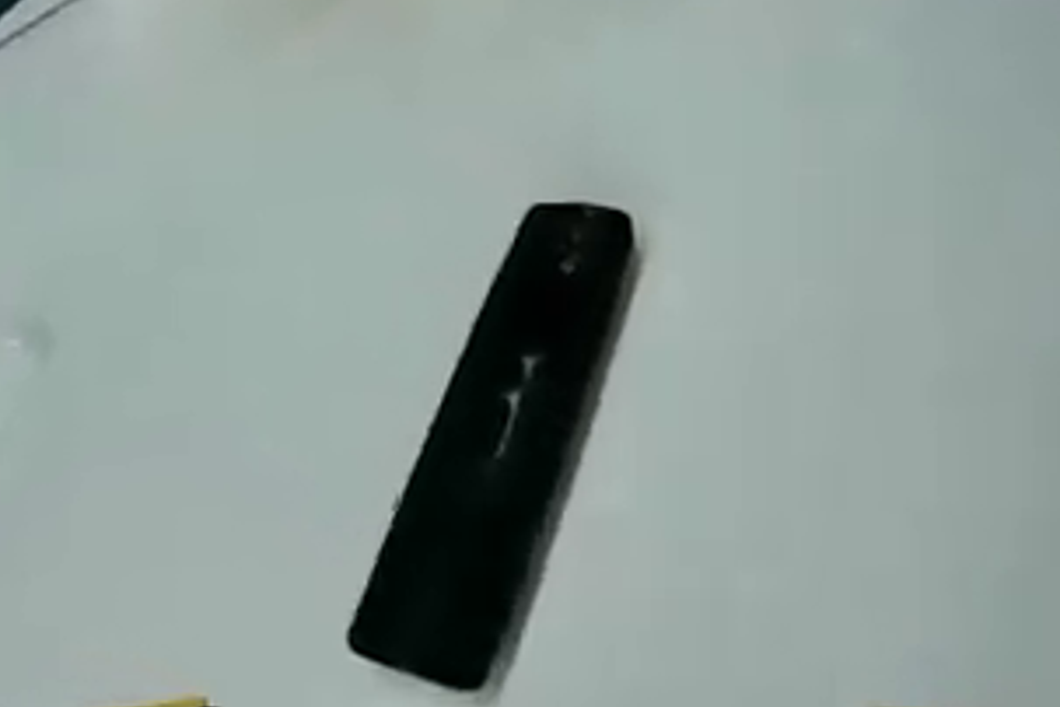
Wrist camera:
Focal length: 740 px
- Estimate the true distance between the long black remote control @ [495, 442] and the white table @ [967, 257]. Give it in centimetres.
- Approx. 16.1 centimetres
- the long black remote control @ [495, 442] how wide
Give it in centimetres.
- Approx. 4.1 centimetres
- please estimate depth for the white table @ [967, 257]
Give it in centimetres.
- Approx. 21.2 centimetres
